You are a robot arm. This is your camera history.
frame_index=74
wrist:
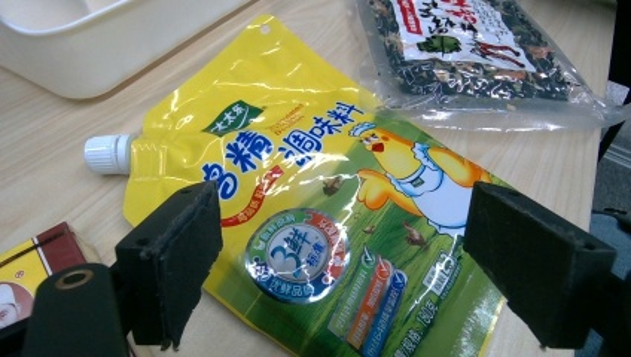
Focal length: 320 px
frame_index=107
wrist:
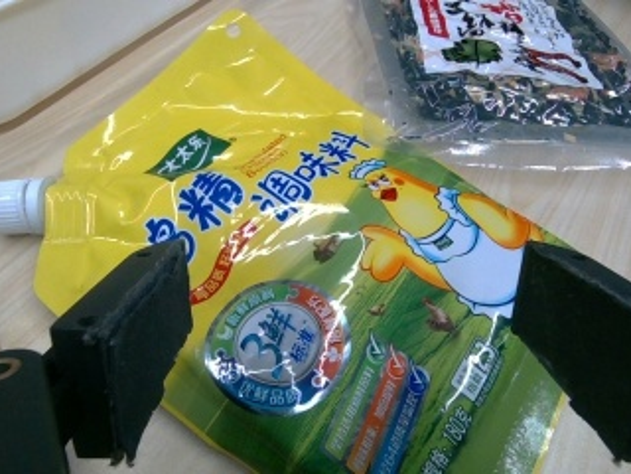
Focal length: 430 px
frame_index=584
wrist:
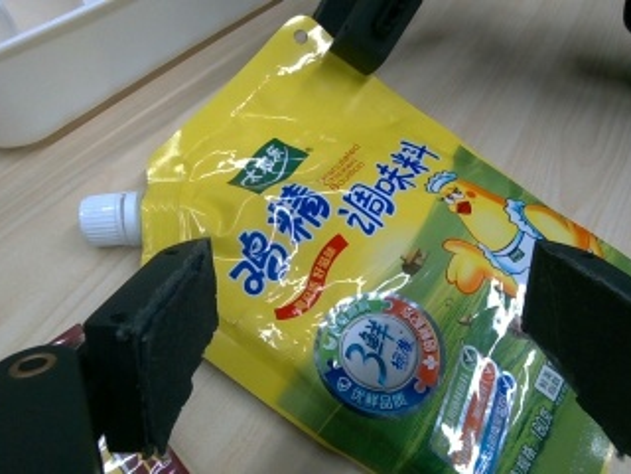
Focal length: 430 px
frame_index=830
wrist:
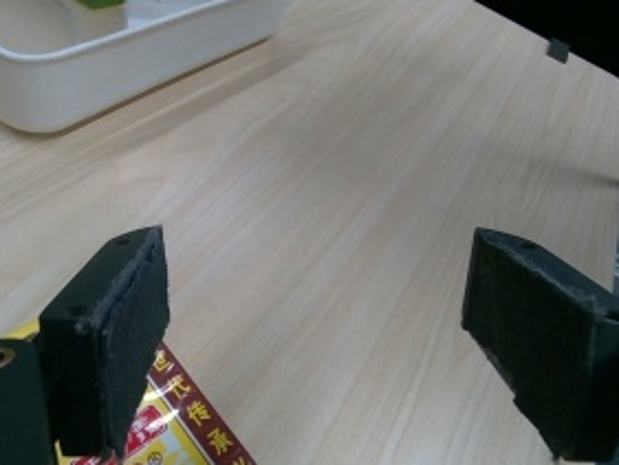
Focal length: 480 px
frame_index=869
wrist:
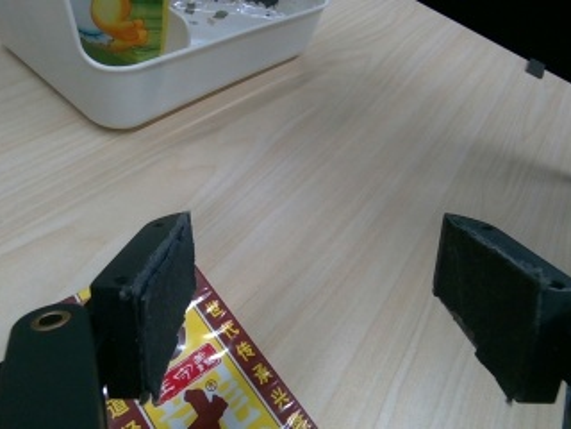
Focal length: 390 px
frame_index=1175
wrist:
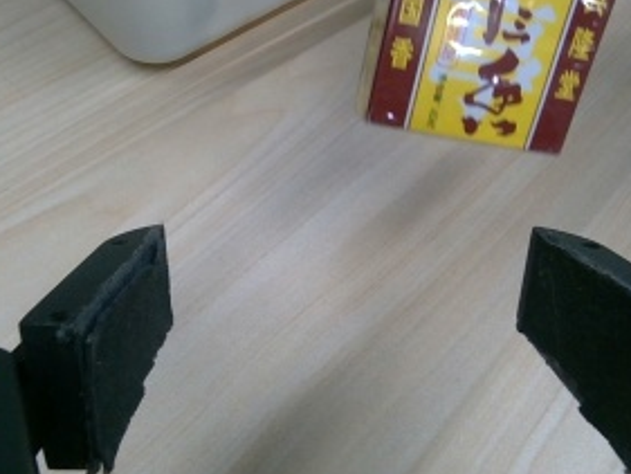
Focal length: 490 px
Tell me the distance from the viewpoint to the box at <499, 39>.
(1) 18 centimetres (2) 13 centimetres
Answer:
(2)
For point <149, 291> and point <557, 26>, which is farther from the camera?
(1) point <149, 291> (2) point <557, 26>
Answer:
(2)
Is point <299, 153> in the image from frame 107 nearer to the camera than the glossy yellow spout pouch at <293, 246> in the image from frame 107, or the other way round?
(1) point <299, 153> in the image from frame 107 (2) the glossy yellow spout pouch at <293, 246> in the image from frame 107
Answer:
(2)
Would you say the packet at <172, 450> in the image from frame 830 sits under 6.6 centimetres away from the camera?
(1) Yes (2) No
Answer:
(2)
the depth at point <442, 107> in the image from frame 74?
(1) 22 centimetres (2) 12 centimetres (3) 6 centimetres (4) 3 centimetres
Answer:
(1)
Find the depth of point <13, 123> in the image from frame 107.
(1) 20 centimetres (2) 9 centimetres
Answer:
(1)
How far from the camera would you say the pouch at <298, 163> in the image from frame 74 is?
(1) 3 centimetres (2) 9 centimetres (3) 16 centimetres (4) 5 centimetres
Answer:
(3)
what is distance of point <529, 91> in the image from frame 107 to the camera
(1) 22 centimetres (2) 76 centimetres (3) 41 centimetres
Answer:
(1)
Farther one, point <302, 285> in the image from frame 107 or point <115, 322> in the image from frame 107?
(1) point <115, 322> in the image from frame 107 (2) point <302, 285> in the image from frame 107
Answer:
(2)
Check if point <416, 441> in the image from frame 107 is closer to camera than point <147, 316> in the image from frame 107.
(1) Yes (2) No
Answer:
(2)
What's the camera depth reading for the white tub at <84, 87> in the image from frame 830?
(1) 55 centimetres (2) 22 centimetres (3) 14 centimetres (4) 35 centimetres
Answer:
(2)
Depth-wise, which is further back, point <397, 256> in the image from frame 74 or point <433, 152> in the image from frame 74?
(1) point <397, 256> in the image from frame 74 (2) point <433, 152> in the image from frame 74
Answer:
(2)
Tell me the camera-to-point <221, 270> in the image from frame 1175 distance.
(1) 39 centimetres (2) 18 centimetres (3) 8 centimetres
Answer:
(2)
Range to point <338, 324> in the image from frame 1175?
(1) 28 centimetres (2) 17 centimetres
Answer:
(2)
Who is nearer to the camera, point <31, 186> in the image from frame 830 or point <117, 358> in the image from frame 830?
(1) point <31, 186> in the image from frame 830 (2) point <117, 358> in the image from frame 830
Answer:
(2)
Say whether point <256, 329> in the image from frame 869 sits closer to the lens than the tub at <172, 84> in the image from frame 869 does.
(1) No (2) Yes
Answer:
(2)
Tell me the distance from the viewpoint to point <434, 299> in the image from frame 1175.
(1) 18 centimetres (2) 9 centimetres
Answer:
(1)
